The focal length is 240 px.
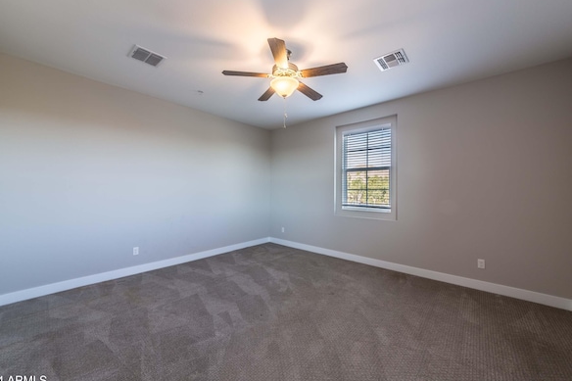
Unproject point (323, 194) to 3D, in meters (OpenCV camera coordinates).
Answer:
(0.76, 0.08, 4.72)

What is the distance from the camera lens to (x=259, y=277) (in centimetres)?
349

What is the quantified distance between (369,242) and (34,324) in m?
4.25

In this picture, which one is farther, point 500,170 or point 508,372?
point 500,170

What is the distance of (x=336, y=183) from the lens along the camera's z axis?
15.0 ft

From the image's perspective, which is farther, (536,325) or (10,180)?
(10,180)

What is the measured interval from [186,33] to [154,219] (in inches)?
110

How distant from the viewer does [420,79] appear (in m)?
3.06

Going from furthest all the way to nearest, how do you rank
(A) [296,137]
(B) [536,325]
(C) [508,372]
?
(A) [296,137]
(B) [536,325]
(C) [508,372]

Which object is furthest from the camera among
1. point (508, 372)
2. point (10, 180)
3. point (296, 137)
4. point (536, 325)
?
point (296, 137)

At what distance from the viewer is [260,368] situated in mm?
1727

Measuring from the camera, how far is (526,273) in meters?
2.74

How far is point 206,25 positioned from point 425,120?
10.2ft

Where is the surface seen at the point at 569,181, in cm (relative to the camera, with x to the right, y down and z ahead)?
(308, -9, 251)

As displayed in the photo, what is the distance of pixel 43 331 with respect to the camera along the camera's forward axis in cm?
220

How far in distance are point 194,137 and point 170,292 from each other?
8.61ft

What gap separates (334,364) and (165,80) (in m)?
3.73

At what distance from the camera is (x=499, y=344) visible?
1962 mm

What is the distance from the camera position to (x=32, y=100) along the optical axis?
2.86m

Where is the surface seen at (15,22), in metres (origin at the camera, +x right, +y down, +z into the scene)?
(-2.42, -1.50, 2.16)

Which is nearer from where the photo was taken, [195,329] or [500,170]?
[195,329]

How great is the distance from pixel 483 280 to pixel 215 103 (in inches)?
184

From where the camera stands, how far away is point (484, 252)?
9.83 ft
